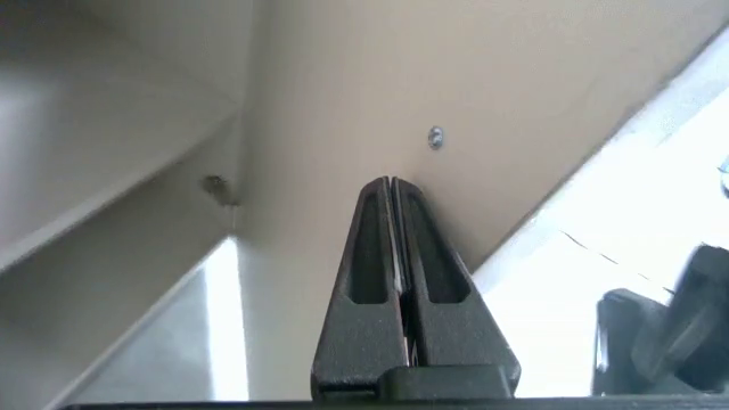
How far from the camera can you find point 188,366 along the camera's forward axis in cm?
63.6
